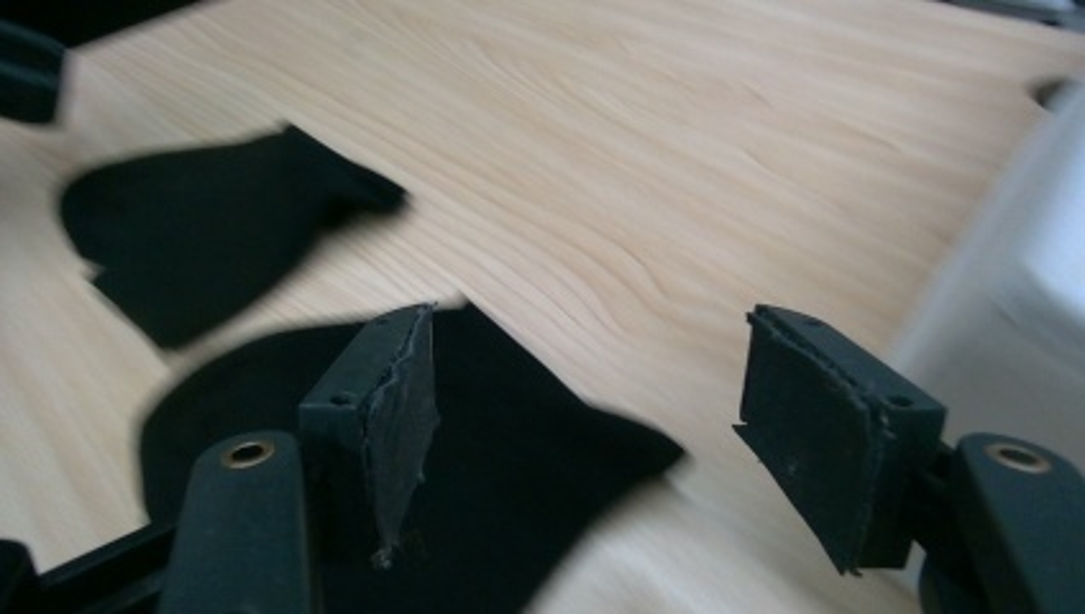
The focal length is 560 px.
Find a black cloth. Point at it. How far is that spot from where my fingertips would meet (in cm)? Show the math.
Where the fingertips would meet: at (585, 339), depth ≈ 11.2 cm
Black cloth: at (193, 223), depth ≈ 27.1 cm
Ahead = object depth - fingertip depth = 27.1 - 11.2 = 15.9 cm
Right of the fingertips ≈ -18.0 cm
Down from the fingertips ≈ -4.7 cm
Distance = sqrt(ahead^2 + right^2 + down^2) = sqrt(15.9^2 + (-18.0)^2 + (-4.7)^2) = 24.5 cm
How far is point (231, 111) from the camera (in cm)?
33.8
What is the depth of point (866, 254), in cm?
23.9
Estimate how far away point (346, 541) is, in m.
0.069
